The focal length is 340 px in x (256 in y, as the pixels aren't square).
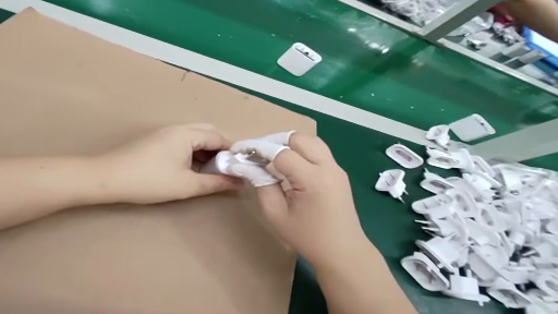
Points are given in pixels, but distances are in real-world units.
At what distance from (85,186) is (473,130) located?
1.996 feet

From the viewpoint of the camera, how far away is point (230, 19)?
1.665ft

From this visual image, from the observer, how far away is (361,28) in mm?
866

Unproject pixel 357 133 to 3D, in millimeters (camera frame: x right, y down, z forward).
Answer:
(104, -46, 491)

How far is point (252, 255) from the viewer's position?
0.321m

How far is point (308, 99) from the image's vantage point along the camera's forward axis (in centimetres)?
46.3

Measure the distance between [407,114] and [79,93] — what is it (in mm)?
492

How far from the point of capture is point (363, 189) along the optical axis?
1.501ft

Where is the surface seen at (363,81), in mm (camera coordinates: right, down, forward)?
(143, -175, 598)

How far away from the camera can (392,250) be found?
42.6 cm

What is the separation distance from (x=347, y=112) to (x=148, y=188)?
1.114 ft

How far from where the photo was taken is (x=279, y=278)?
326 millimetres

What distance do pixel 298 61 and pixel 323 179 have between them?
0.295 meters

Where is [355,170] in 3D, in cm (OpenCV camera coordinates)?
(9.4, 2.0, 46.9)

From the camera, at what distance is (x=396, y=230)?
444 mm

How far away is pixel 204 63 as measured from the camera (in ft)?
1.290

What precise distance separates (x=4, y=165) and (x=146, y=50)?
0.240m
